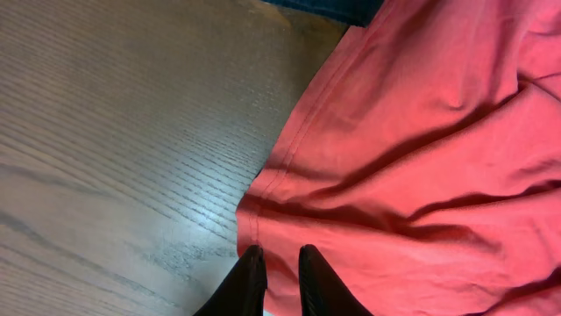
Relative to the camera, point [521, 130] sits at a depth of 23 cm.
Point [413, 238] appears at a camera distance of 24 cm.
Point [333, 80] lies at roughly 22 cm from the camera.
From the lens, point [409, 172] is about 24 cm away.
